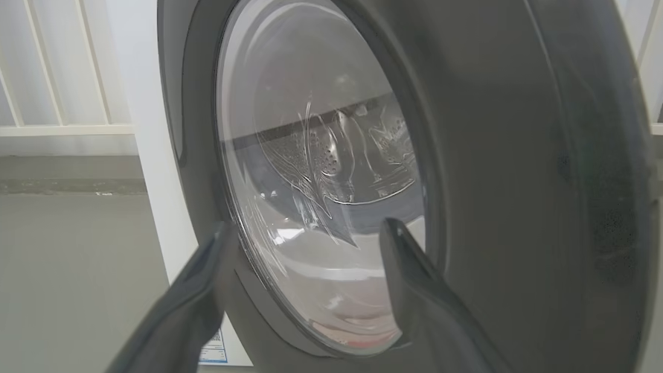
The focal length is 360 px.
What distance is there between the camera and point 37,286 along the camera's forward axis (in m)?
0.778

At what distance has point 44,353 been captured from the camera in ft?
2.054

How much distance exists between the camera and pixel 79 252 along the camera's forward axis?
898 mm

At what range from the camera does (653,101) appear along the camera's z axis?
4.455ft

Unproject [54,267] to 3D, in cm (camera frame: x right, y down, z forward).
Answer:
(-68.8, 20.2, 84.0)

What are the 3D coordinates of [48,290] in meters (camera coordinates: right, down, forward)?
(-0.646, 0.239, 0.767)

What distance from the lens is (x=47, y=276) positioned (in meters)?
0.806

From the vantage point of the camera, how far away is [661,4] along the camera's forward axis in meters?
1.228

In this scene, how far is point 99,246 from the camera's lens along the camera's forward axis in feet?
3.039

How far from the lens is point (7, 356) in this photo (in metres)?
0.613

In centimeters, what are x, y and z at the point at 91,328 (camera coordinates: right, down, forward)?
(-48.5, 28.9, 68.5)

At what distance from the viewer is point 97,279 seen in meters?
0.812
